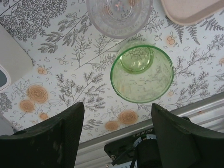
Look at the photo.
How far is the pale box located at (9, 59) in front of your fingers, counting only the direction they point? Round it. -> 0.08 m.
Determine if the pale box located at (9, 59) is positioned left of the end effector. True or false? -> True.
